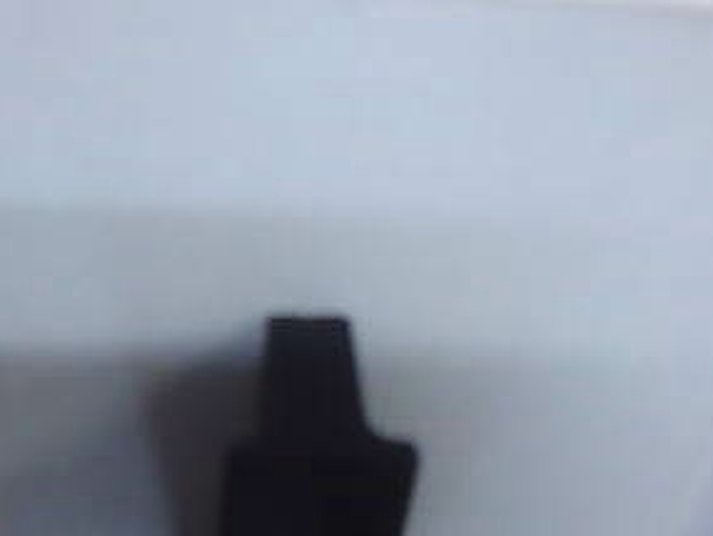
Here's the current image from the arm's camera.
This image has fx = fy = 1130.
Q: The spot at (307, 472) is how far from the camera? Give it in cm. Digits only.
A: 7.6
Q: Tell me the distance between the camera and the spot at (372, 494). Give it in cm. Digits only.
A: 7.8
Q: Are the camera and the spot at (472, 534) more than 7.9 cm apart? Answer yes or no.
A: yes
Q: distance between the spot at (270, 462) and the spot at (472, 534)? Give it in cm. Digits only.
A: 4.6
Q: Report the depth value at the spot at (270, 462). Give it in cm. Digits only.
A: 7.6
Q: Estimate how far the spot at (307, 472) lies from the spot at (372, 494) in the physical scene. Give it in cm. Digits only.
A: 0.5
